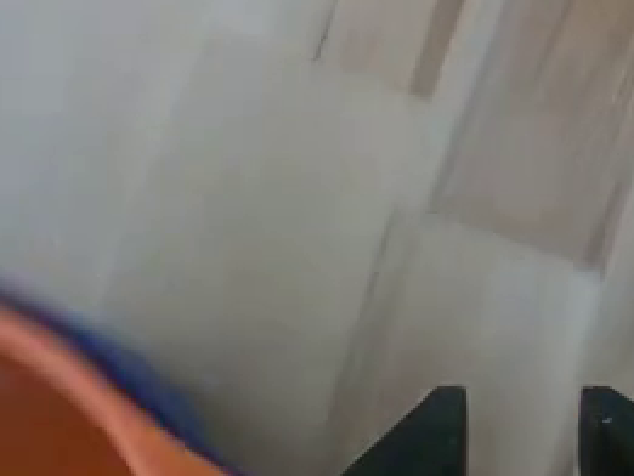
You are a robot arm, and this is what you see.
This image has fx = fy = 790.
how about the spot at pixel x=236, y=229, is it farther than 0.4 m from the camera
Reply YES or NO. NO
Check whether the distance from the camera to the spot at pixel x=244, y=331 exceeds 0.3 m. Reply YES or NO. NO
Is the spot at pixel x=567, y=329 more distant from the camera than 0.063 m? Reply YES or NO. YES
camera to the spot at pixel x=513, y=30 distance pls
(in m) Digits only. 0.161
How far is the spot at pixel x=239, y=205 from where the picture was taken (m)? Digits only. 0.158
